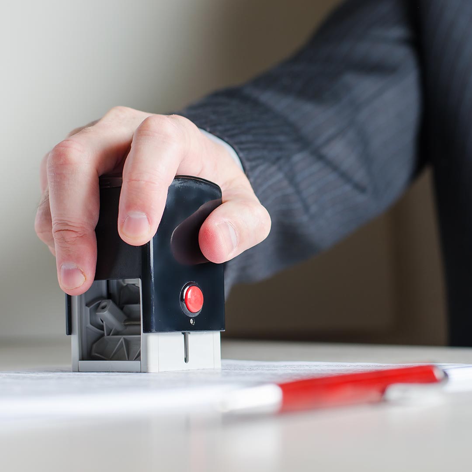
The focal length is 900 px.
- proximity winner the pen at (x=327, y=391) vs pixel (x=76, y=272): pen at (x=327, y=391)
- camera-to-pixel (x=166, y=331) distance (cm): 40.1
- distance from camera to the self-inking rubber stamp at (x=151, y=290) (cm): 39.5
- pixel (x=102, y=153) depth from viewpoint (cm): 44.2
